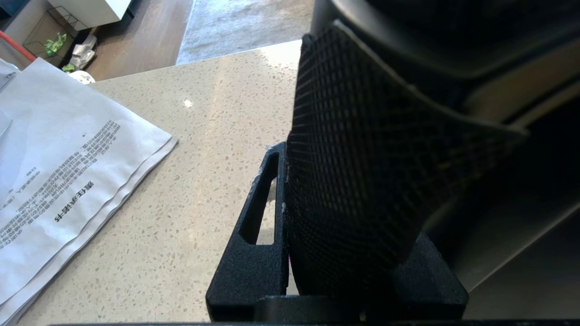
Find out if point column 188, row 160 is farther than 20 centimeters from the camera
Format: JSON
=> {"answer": true}
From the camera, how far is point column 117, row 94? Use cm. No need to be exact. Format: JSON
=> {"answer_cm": 39}
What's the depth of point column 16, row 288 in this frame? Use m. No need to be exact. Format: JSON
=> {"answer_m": 0.25}
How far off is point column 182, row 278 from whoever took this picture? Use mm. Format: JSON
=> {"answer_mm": 236}
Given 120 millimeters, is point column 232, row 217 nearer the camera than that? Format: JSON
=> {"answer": false}
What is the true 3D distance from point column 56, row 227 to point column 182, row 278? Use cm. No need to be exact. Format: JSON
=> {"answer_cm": 16}
